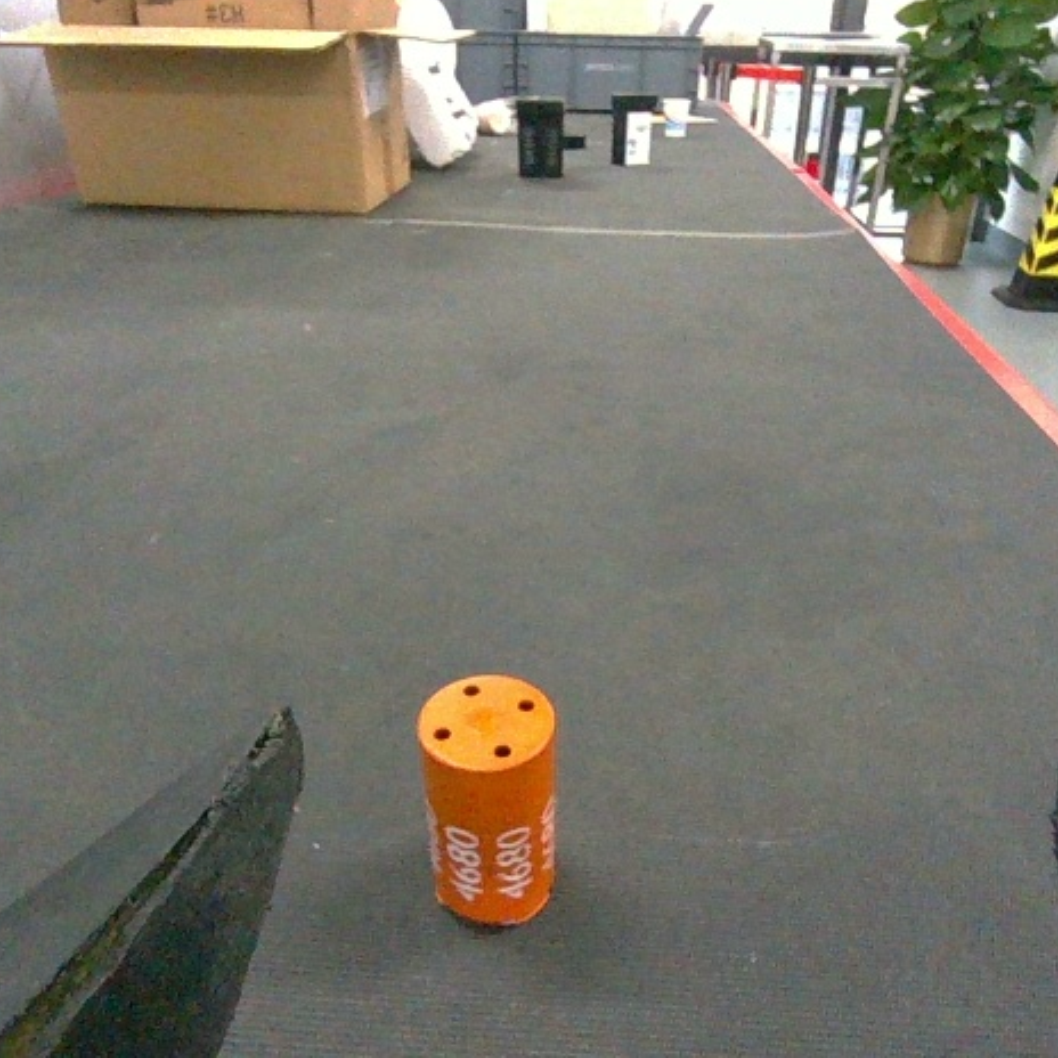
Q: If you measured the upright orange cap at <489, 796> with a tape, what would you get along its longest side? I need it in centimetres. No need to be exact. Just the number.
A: 9
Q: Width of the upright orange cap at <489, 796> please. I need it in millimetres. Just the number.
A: 43
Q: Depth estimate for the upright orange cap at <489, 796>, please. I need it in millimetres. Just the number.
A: 289
